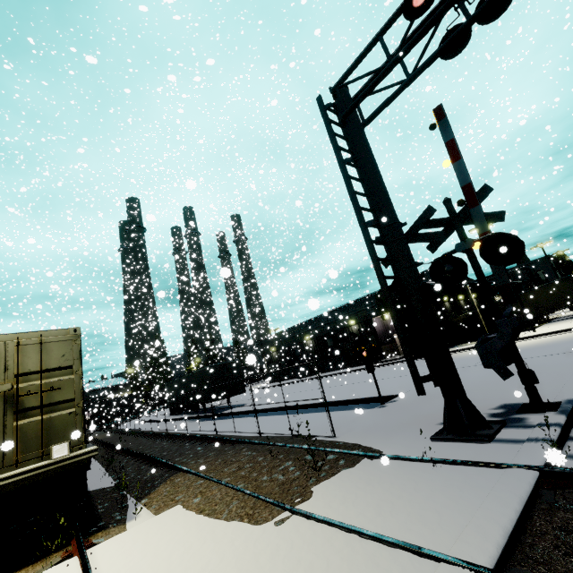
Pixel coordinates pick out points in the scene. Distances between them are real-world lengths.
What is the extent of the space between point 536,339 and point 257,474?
75.4 ft

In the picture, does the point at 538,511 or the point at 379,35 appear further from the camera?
the point at 379,35

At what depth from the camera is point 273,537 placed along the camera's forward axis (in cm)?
379

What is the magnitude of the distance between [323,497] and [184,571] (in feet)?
6.90

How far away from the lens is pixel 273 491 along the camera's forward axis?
16.8 feet

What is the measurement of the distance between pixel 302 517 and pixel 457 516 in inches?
80.1

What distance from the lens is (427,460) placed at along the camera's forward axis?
15.7 ft

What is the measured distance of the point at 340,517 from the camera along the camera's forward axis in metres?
3.85

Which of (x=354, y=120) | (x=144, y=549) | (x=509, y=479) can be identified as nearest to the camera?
(x=509, y=479)

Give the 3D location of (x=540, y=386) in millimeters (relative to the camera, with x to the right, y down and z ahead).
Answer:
(6776, 2665, 7648)

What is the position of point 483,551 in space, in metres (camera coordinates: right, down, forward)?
(1.82, 2.45, 2.64)

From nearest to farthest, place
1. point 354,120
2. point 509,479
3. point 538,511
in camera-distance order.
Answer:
point 538,511
point 509,479
point 354,120

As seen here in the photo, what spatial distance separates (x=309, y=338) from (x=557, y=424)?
127ft

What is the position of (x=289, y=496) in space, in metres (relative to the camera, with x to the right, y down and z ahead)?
(0.05, 3.54, 4.83)

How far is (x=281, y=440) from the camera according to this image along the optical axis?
343 inches

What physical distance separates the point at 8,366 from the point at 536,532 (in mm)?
8806

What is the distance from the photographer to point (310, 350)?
43.2 meters

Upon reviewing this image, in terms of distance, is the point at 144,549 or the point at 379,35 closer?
the point at 144,549

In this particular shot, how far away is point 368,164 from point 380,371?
22493mm

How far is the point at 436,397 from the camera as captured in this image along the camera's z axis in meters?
9.28

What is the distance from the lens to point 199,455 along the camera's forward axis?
9578 millimetres

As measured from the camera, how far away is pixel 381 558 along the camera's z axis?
294 cm

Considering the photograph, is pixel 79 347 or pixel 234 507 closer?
pixel 234 507
